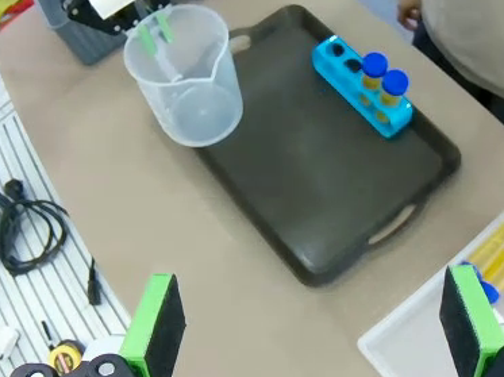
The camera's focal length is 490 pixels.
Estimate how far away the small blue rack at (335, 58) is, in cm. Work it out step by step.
Physical size: about 17.5 cm
Edges: (319, 44), (404, 126)
Size in pixels = sqrt((404 - 319)^2 + (126 - 44)^2) = 118 px
Distance from the camera = focal length * physical size / size in pixels = 490 * 17.5 / 118 = 72.7 cm
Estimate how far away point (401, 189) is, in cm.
67.5
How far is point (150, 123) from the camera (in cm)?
75.5
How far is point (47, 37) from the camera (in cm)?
85.8
